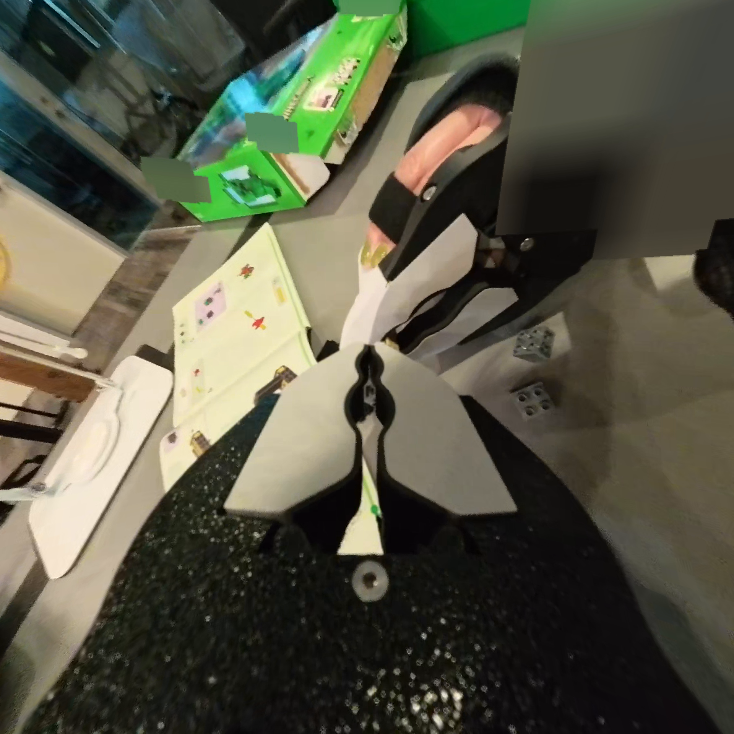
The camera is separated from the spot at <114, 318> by 2.40 metres.
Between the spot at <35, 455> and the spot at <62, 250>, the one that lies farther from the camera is the spot at <62, 250>.
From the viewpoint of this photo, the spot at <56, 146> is 2.65 metres away.
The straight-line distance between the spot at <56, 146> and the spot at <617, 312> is 4.19 metres.
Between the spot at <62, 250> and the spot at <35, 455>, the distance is 1.83 metres.
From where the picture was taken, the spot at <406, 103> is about 0.34 metres away.
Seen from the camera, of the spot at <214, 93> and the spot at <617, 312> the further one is the spot at <214, 93>.
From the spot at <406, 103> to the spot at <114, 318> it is 2.88 metres.
